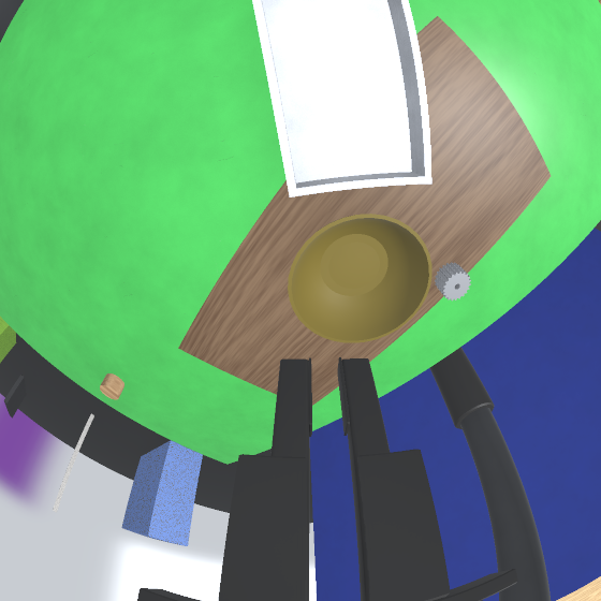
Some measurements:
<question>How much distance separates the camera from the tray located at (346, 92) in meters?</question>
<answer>0.159</answer>
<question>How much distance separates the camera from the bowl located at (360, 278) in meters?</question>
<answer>0.252</answer>
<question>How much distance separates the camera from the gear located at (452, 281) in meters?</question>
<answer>0.236</answer>
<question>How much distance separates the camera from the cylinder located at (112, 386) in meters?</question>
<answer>0.326</answer>
